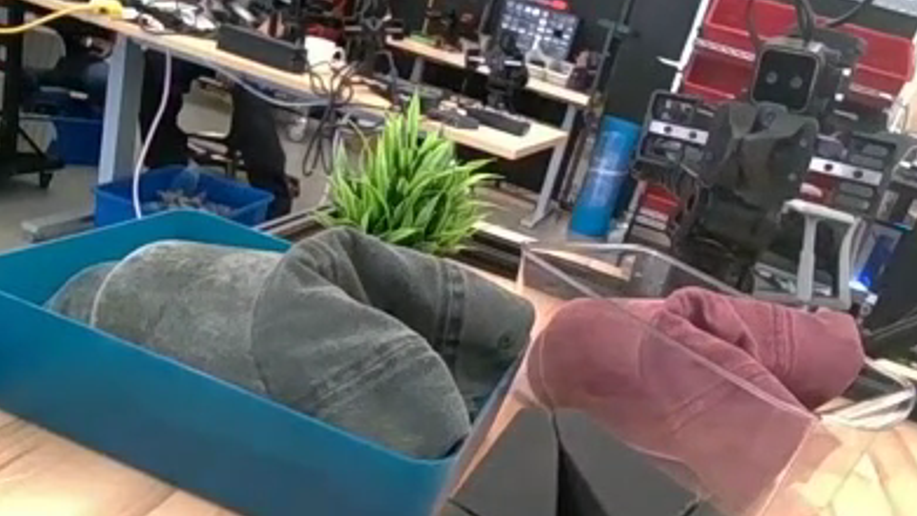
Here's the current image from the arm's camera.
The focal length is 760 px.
<question>Panning which way, left or right, would bring the blue tray at <235, 449> through the centre of the view before it exits?</question>
<answer>Left</answer>
<question>Turning the image 90 degrees counterclockwise, in which half would the blue tray at <235, 449> land, bottom or top?</question>
<answer>Bottom</answer>
